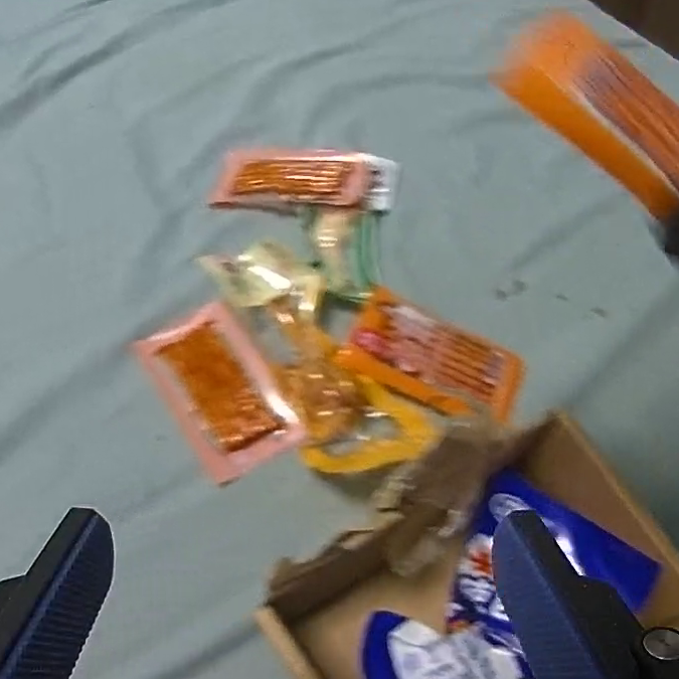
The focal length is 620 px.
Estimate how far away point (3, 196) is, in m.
0.447
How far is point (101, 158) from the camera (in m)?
0.464
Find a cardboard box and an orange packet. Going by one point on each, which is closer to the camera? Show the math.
Cardboard box: at (319, 606), depth ≈ 30.5 cm
Orange packet: at (402, 347), depth ≈ 37.5 cm
Depths: 30.5 < 37.5
Answer: cardboard box
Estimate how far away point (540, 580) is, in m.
0.098
